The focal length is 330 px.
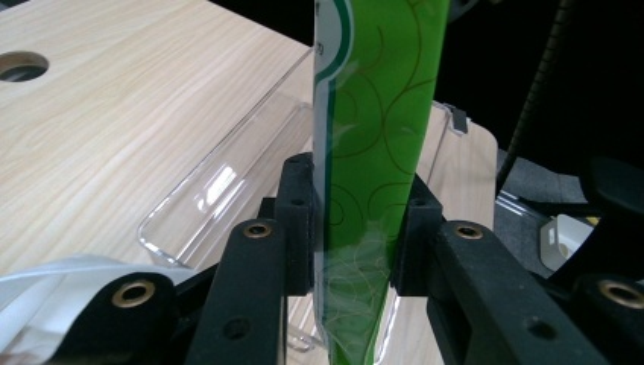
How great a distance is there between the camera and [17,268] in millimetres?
230

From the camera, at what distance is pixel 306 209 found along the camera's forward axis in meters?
0.082

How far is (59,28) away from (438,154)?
469 mm

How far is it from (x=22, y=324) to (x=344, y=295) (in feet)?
0.581

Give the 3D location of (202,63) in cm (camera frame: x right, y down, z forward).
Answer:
(-14.6, -14.6, 40.1)

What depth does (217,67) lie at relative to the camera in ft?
1.322

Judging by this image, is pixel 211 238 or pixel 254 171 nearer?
pixel 211 238

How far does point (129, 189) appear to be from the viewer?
284 millimetres

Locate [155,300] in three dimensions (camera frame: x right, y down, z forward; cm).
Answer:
(-3.0, 2.1, 5.9)

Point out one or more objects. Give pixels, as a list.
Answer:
- green film (372, 114)

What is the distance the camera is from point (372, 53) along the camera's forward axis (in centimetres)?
6.0

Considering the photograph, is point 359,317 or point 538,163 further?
point 538,163

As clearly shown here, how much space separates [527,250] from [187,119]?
1302 millimetres

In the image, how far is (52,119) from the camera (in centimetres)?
30.6

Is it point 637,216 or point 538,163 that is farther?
point 538,163

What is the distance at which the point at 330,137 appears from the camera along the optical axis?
0.070 metres

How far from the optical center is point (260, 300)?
0.056 meters

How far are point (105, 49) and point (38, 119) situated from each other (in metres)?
0.120
